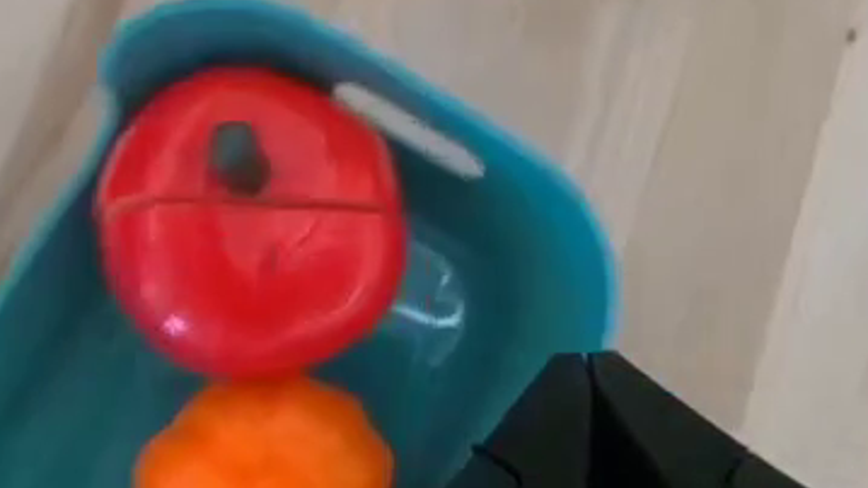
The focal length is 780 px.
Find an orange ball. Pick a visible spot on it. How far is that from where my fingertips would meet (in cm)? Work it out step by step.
Where the fingertips would meet: at (579, 379), depth ~ 10.9 cm
Orange ball: at (264, 469), depth ~ 16.7 cm
Ahead = object depth - fingertip depth = 16.7 - 10.9 = 5.8 cm
Right of the fingertips ~ -6.2 cm
Down from the fingertips ~ 2.9 cm
Straight-line distance = sqrt(ahead**2 + right**2 + down**2) = sqrt(5.8**2 + (-6.2)**2 + 2.9**2) = 9.0 cm
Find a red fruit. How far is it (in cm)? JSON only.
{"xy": [245, 245], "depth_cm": 15.6}
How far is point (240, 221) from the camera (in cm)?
15.6
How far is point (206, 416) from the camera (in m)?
0.168
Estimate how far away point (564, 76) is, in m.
0.224
